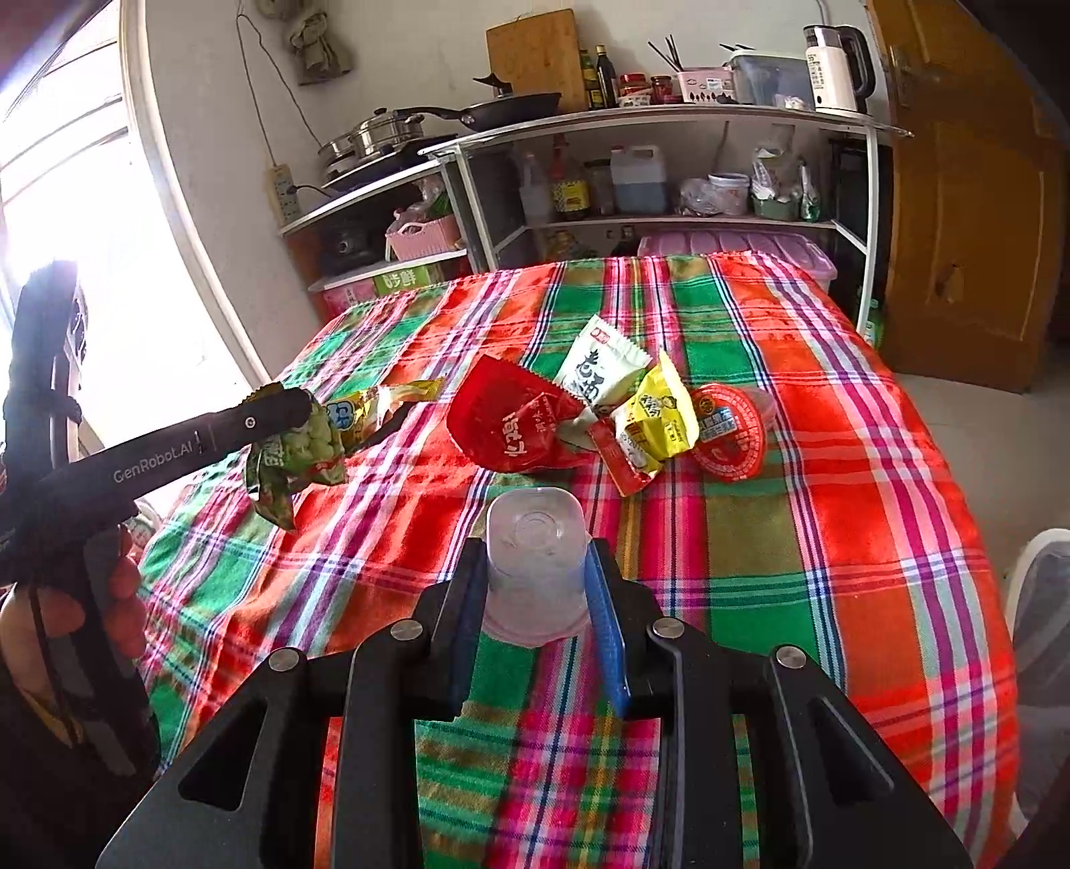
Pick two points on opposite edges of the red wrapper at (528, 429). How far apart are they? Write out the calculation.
True size ≈ 8.0 cm
Edge pixels: (456, 394), (589, 460)
Size in the image = √((589 - 456)² + (460 - 394)²) = 148 px
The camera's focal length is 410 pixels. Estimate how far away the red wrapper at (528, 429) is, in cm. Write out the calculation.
Distance = focal length × true size / size in the image = 410 × 8.0 / 148 = 22.2 cm
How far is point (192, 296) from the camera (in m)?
0.91
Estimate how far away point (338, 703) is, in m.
0.06
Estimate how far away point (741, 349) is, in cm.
24.9
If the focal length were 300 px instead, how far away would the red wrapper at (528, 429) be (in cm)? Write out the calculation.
Distance = focal length × true size / size in the image = 300 × 8.0 / 148 = 16.2 cm
